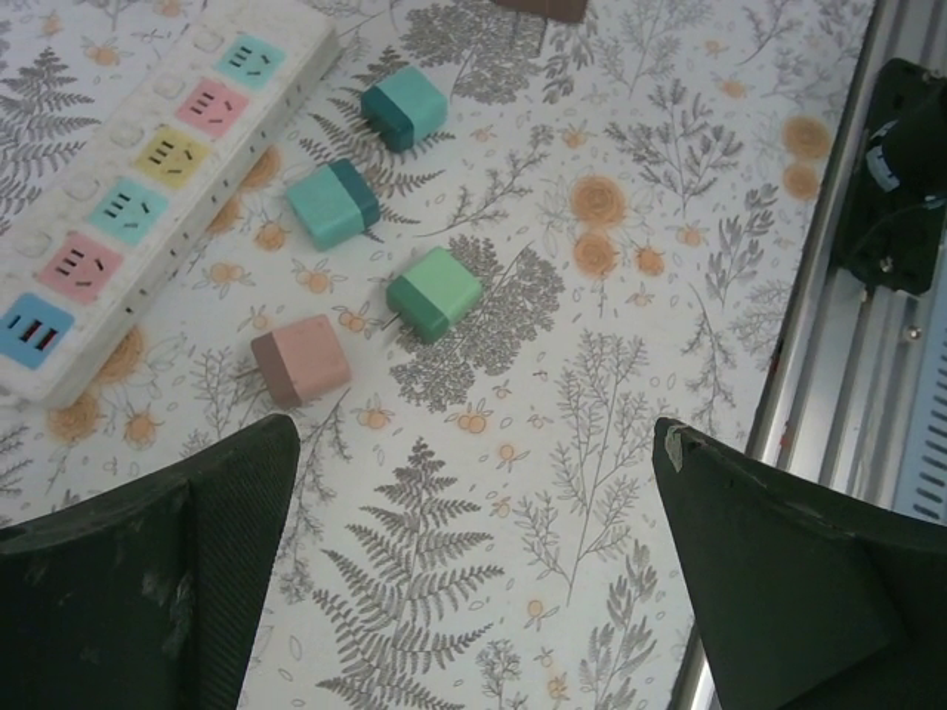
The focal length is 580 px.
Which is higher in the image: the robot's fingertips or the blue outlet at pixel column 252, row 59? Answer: The blue outlet at pixel column 252, row 59
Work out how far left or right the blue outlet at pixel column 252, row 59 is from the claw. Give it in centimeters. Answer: 14.5 centimetres to the left
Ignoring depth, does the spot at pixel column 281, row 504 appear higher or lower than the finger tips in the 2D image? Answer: Lower
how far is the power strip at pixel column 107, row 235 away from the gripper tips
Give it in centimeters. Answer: Approx. 28.8 centimetres
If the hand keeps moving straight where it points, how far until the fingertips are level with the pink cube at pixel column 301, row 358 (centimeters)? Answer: Approx. 12.5 centimetres
